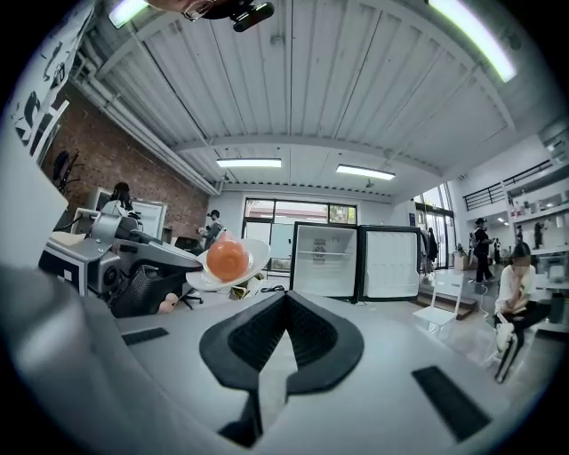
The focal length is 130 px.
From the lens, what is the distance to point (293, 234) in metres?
0.801

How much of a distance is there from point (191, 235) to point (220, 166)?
1.939m

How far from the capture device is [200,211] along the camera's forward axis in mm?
3483

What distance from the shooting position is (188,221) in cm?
300.9

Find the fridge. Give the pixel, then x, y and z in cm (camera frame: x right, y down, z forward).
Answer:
(325, 259), at (29.3, 24.6, 96.9)

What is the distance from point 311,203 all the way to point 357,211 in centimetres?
144.1

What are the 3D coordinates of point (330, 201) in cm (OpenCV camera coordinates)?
(132.4, -76.0, 393.3)

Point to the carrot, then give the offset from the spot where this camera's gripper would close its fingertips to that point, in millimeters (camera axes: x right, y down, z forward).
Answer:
(228, 259), offset (-50, -20, 19)

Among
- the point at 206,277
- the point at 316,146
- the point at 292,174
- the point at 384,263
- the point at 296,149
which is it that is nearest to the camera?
the point at 206,277

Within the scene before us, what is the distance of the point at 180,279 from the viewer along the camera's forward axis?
0.143 m

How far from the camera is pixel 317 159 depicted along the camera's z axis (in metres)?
2.527

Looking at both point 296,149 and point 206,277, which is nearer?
point 206,277

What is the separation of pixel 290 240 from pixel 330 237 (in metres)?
2.398

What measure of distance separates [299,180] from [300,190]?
13.91 inches

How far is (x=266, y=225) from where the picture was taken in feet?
13.216

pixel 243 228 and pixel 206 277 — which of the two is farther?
pixel 243 228

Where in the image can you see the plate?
[252,259]

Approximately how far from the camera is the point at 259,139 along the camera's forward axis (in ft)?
6.341

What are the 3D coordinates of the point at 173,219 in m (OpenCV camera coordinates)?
(-2.510, -0.161, 2.476)

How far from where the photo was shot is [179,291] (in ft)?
0.437
